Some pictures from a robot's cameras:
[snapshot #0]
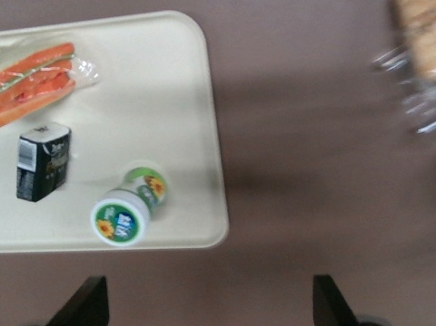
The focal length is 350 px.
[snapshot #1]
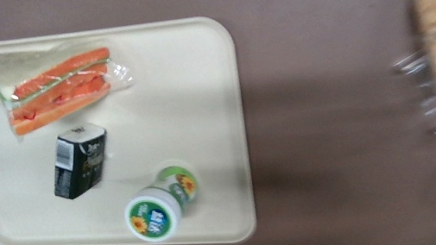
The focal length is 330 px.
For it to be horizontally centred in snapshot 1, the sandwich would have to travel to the right.
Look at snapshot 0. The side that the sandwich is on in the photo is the left.
